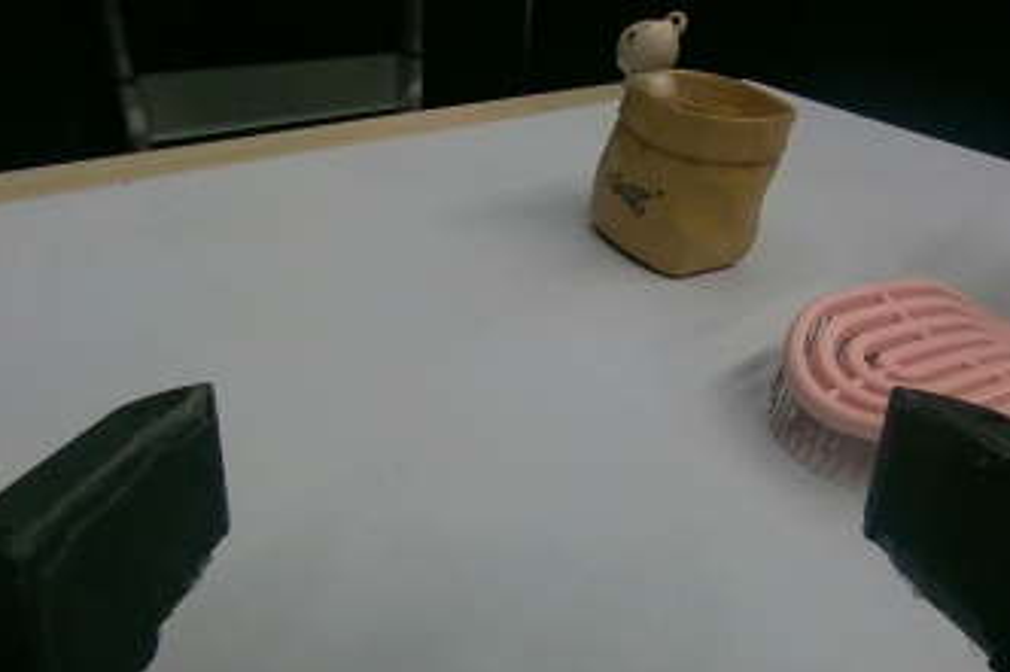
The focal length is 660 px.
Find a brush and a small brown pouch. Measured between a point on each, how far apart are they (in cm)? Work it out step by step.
Brush: pixel (923, 351), depth ≈ 23.1 cm
Small brown pouch: pixel (686, 174), depth ≈ 29.0 cm
Difference across the image ≈ 10.3 cm
Depth difference = 29.0 - 23.1 = 5.9 cm
Straight-line distance = √(difference across the image² + depth difference²) = √(10.3² + 5.9²) = 11.9 cm
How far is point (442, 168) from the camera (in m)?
0.405
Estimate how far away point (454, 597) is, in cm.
17.4
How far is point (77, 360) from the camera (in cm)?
23.6
